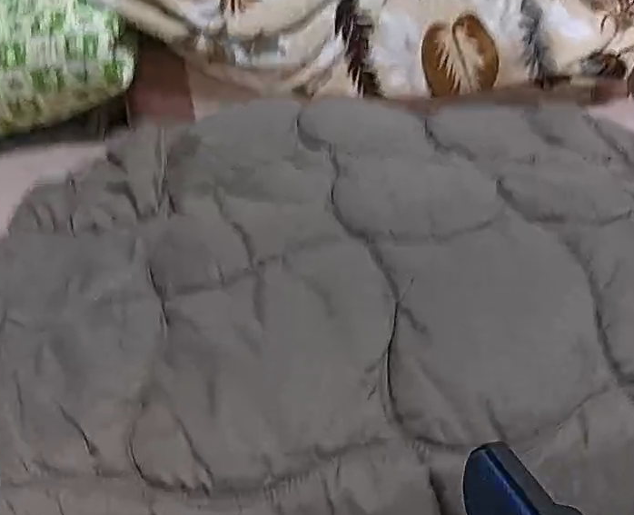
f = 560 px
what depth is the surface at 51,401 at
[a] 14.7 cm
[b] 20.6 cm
b

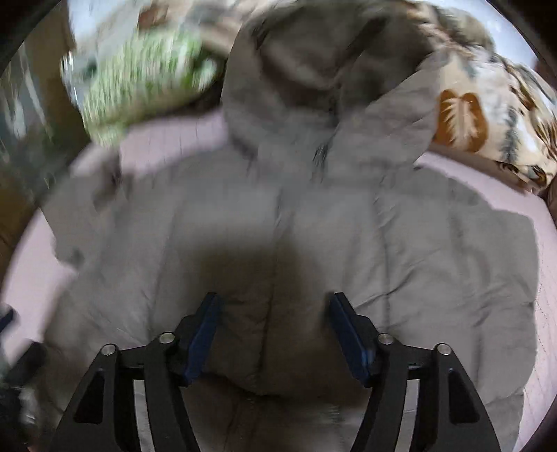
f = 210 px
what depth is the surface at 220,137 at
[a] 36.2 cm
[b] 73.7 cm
a

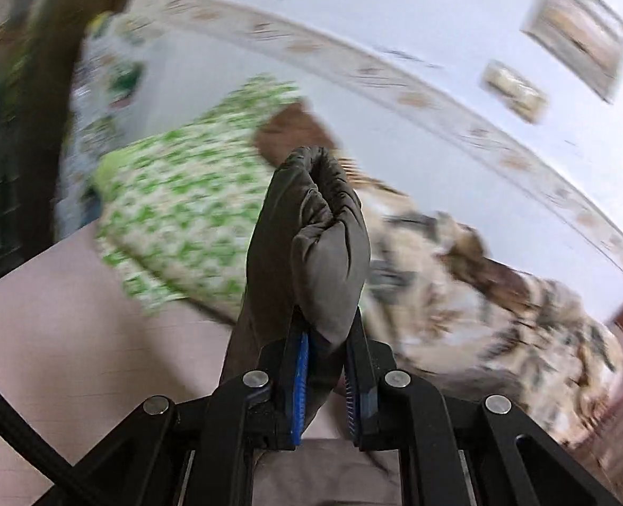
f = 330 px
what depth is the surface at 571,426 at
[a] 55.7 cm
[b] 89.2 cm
a

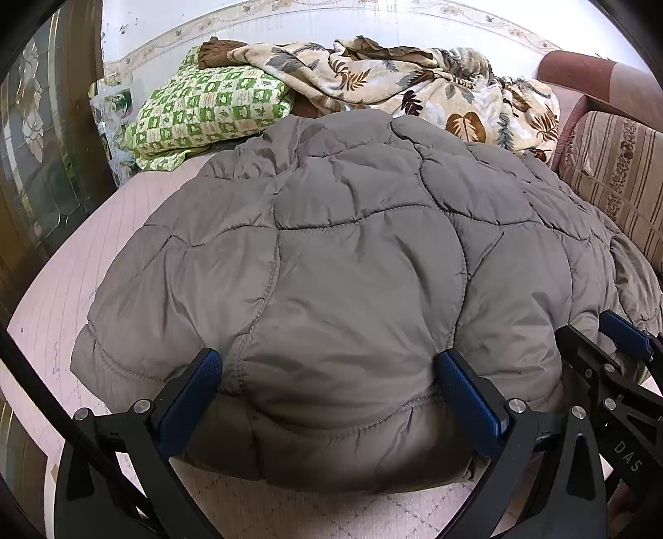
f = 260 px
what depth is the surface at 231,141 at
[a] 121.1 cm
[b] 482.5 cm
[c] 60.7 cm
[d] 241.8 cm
c

